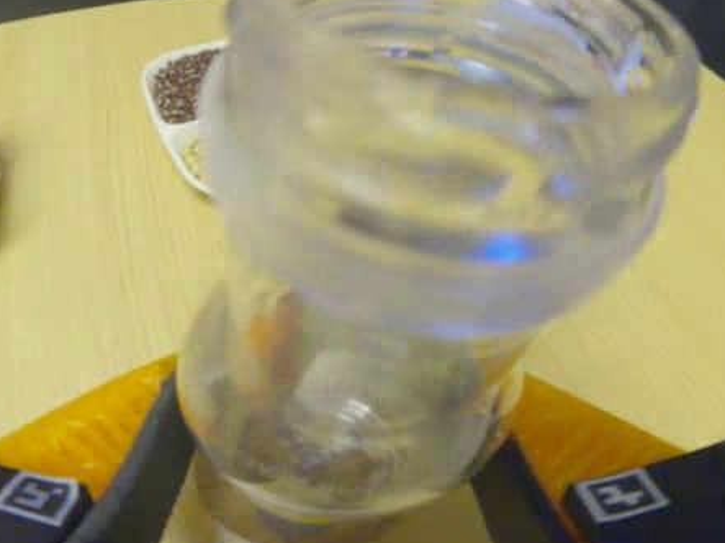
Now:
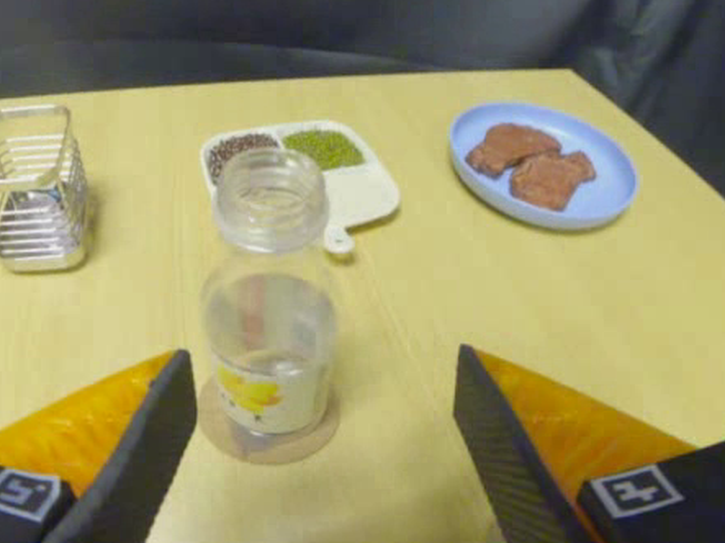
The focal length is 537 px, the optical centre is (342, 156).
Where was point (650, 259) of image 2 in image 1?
[722, 190]
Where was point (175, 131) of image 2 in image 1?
[105, 61]
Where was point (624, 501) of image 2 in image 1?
on the gripper
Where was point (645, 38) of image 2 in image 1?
out of view
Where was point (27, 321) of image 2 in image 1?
out of view
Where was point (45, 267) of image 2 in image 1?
out of view
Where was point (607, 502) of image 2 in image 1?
on the gripper
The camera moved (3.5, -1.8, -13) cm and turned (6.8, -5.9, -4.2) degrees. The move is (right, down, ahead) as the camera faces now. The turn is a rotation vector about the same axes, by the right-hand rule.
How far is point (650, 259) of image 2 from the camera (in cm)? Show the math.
Match in image 1: (722, 190)
Lens distortion: too large to triangulate
Depth by eye ~ 42.2 cm
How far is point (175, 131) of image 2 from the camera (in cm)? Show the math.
Match in image 1: (105, 61)
Lens distortion: too large to triangulate
Depth by eye ~ 50.9 cm
